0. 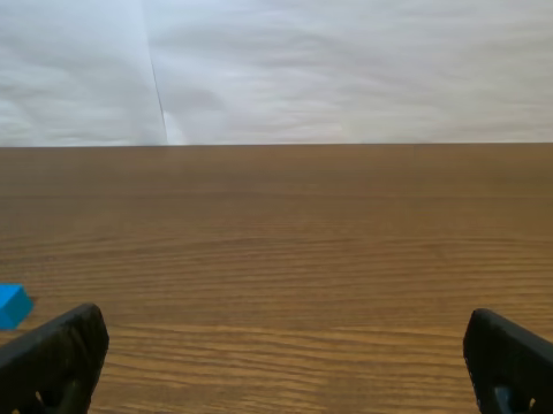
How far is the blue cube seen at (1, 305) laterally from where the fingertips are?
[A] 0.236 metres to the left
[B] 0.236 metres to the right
[A]
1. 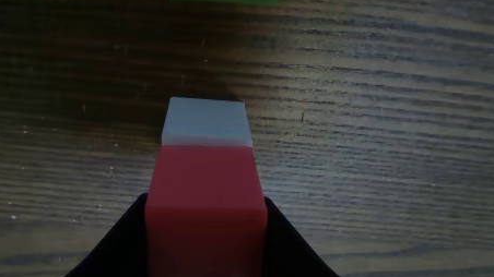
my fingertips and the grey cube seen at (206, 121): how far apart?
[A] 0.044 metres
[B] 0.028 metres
[B]
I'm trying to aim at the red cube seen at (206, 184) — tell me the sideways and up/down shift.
0.002 metres to the right / 0.018 metres up
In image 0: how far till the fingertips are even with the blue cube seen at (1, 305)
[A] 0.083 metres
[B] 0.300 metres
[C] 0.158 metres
[C]
